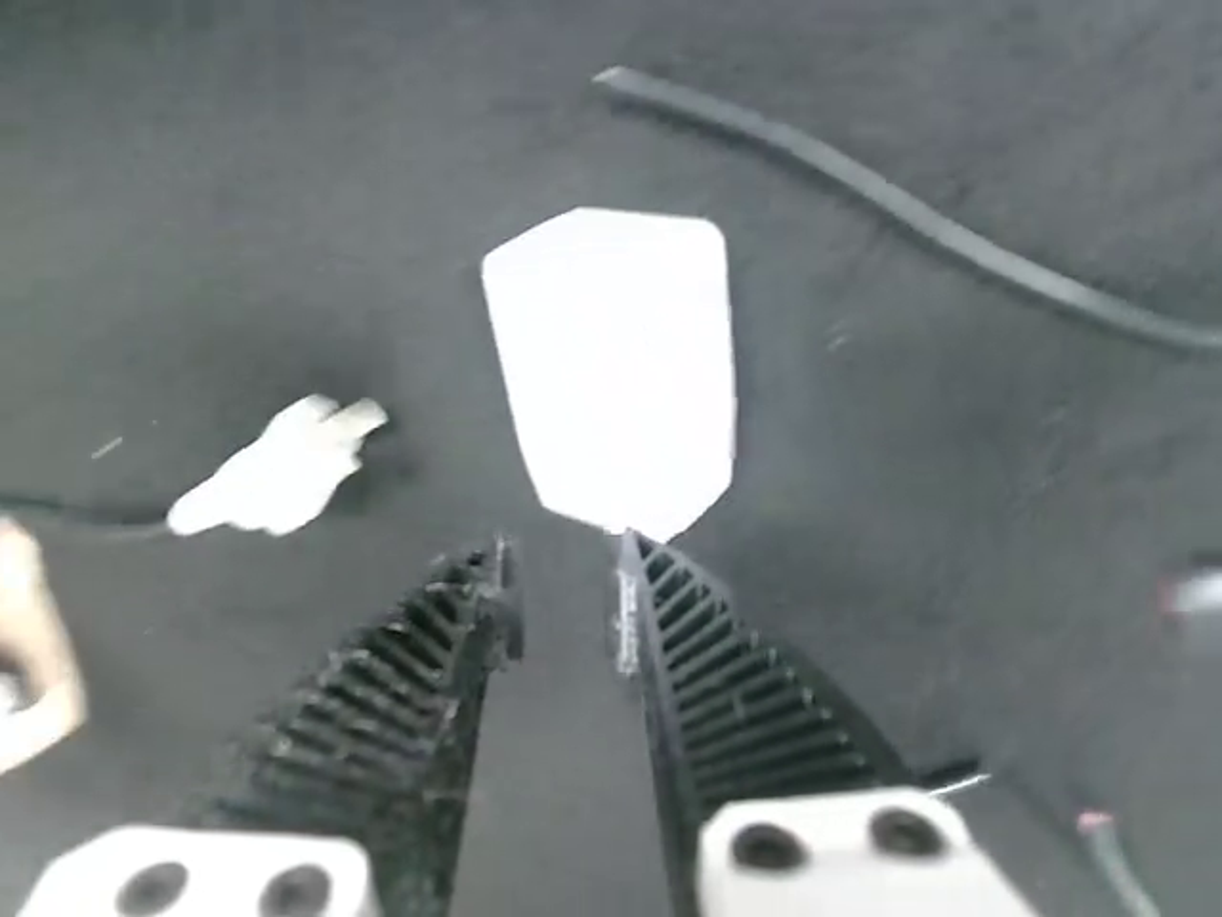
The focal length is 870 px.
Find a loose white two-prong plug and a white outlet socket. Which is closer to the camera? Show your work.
Loose white two-prong plug: at (275, 469), depth ≈ 17.6 cm
White outlet socket: at (611, 362), depth ≈ 15.5 cm
Depths: 15.5 < 17.6
Closer to the camera: white outlet socket
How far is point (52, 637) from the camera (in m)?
0.223
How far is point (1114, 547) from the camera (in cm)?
16.0
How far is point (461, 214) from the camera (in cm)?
14.8
